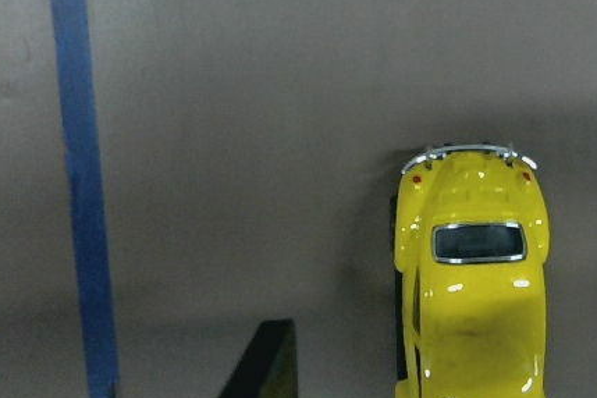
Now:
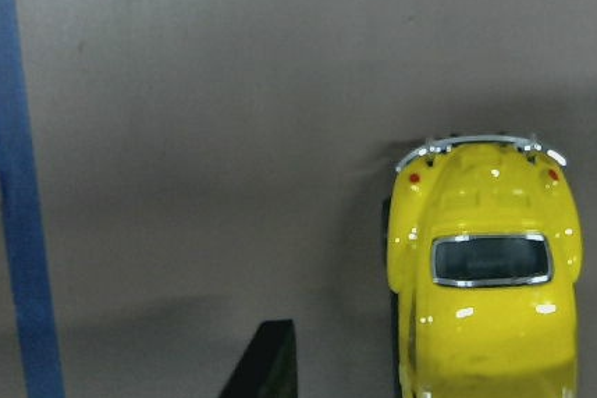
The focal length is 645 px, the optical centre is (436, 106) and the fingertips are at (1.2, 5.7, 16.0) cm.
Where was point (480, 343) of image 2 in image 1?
[470, 307]
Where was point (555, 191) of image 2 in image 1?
[528, 189]
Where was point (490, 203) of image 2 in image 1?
[477, 199]
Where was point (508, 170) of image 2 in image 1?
[491, 172]
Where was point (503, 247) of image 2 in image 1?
[487, 232]
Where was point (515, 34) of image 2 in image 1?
[496, 63]
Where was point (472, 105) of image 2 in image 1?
[461, 120]
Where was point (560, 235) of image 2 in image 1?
[532, 225]
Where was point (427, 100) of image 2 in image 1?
[426, 116]
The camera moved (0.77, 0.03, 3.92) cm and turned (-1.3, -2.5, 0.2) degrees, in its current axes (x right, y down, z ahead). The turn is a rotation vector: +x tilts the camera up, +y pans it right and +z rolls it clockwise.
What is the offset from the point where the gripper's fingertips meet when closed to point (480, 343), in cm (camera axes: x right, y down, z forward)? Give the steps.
Same point in image 1: (470, 307)
Lens distortion: small
With the camera's turn undone = (470, 307) rotated by (1.3, 2.5, -0.2) degrees = (499, 292)
Shift in y = 292 - 343 = -51 px
Pixels from centre = 292 - 106 = 186 px
Depth = (focal length × move down - pixels from centre × move ahead) / shift = (645 × 0.03 - 186 × 3.92) / (-51) = (19.35 - 729.12) / (-51) = -709.77 / (-51) = 13.9 cm
Right of the camera = (x - centre x) × depth / focal length = (480 - 436) × 13.9 / 645 = 0.9 cm
Down from the camera = (y - centre y) × depth / focal length = (343 - 106) × 13.9 / 645 = 5.1 cm
From the fingertips = (right, down, depth) - fingertips = (0.9, 5.1, 13.9) - (1.2, 5.7, 16.0) = (-0.3, -0.6, -2.1) cm
Between the fingers? yes
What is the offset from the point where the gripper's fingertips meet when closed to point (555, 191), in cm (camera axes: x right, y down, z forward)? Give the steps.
Same point in image 1: (528, 189)
Lens distortion: small
With the camera's turn undone = (528, 189) rotated by (1.3, 2.5, -0.2) degrees = (557, 174)
Shift in y = 174 - 191 = -17 px
Pixels from centre = 174 - 106 = 68 px
Depth = (focal length × move down - pixels from centre × move ahead) / shift = (645 × 0.03 - 68 × 3.92) / (-17) = (19.35 - 266.56) / (-17) = -247.21 / (-17) = 14.5 cm
Right of the camera = (x - centre x) × depth / focal length = (555 - 436) × 14.5 / 645 = 2.7 cm
Down from the camera = (y - centre y) × depth / focal length = (191 - 106) × 14.5 / 645 = 1.9 cm
From the fingertips = (right, down, depth) - fingertips = (2.7, 1.9, 14.5) - (1.2, 5.7, 16.0) = (1.5, -3.8, -1.5) cm
Between the fingers? no
